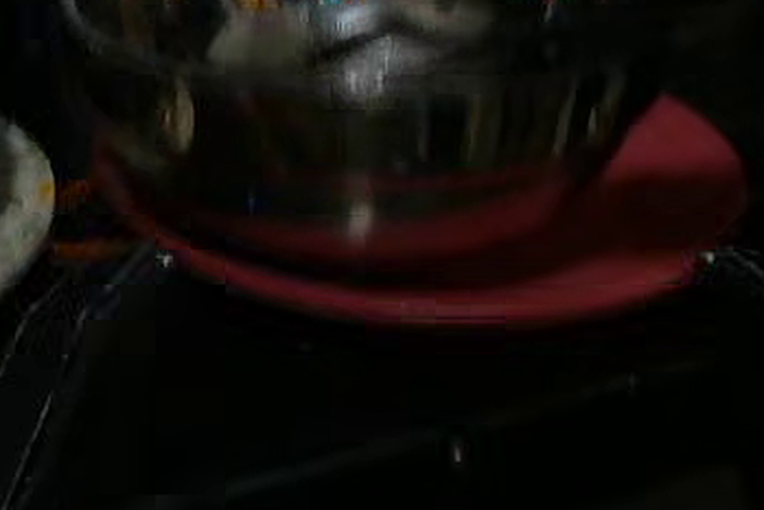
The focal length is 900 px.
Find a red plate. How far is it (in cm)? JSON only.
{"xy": [624, 244], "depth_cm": 26.0}
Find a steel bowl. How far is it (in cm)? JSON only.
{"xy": [368, 108], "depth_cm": 19.0}
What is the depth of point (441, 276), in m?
0.235
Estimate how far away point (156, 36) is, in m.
0.268
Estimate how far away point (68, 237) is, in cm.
26.5
